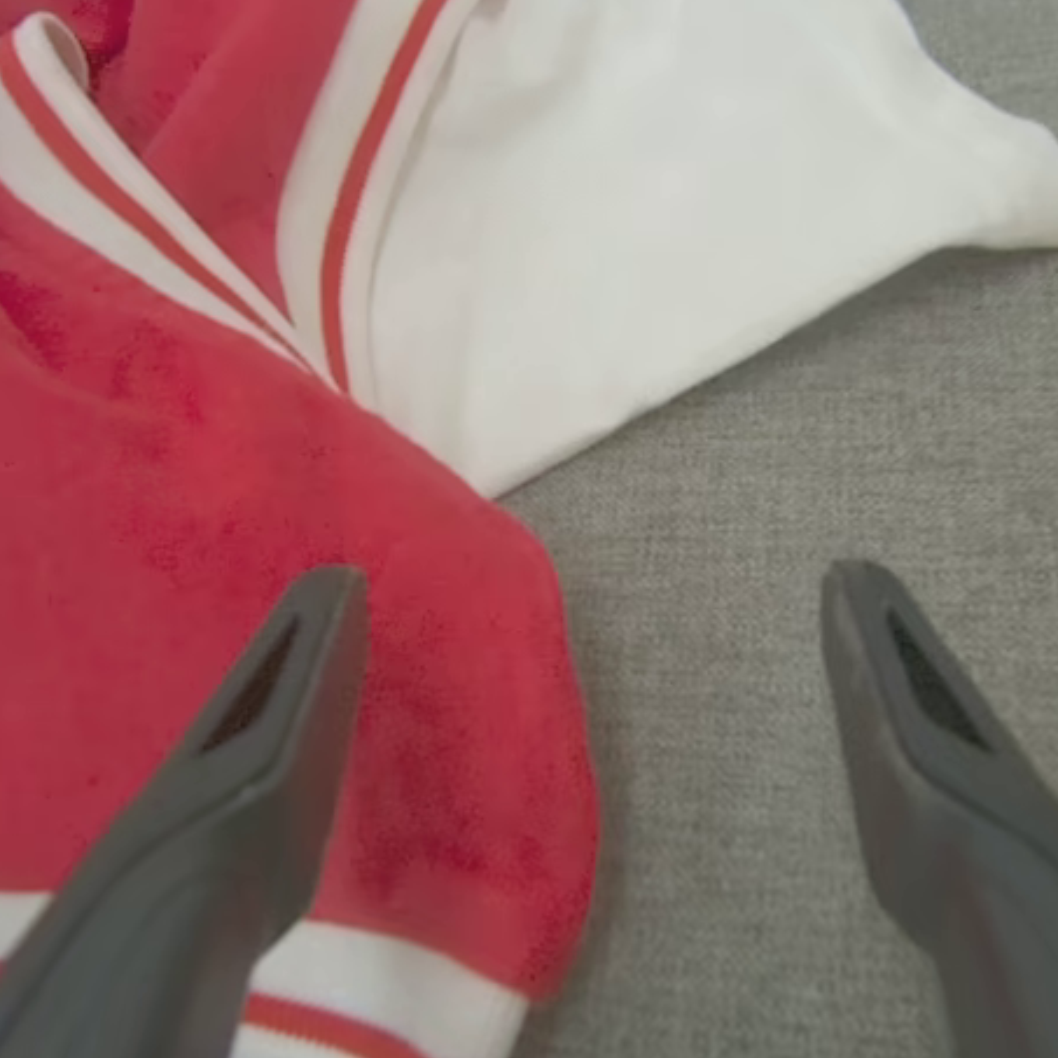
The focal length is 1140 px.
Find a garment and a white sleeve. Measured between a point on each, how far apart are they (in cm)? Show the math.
Garment: at (337, 155), depth ≈ 17.9 cm
White sleeve: at (699, 143), depth ≈ 17.8 cm
Gap across the image ≈ 5.7 cm
Depth gap = 17.9 - 17.8 = 0.1 cm
Straight-line distance = √(gap across the image² + depth gap²) = √(5.7² + 0.1²) = 5.7 cm
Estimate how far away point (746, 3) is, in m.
0.191
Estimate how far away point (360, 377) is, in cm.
16.7
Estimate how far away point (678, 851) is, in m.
0.123
